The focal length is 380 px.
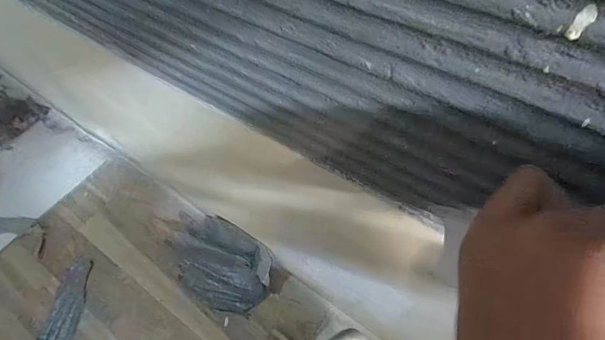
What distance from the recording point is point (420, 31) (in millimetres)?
138

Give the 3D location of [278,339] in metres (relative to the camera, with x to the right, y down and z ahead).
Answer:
(-0.033, 0.238, 0.535)

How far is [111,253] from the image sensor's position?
62.6 centimetres

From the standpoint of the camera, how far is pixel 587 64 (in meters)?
0.111

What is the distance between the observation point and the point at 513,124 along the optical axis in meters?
0.141

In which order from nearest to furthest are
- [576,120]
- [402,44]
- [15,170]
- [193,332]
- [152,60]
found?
[576,120] < [402,44] < [152,60] < [193,332] < [15,170]

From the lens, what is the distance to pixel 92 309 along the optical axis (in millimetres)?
576

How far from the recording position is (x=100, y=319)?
56.7 centimetres

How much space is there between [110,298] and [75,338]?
0.066m

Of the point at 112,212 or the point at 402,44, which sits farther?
the point at 112,212

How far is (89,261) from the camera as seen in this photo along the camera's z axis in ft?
2.036

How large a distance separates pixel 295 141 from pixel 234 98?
52 millimetres

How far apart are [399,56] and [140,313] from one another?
554 millimetres

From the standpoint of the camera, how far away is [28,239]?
65.5 cm

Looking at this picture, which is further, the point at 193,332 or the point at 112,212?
the point at 112,212

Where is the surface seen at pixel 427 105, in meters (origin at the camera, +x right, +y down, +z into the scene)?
(0.053, -0.027, 0.161)

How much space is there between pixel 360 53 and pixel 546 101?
0.074 m

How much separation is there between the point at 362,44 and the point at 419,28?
29 mm

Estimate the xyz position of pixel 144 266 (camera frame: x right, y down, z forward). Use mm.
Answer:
(-248, 152, 606)

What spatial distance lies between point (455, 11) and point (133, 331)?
0.589 metres

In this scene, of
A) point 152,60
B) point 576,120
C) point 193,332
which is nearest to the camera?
point 576,120

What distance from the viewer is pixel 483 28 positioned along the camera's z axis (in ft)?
0.404

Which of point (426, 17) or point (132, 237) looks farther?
point (132, 237)
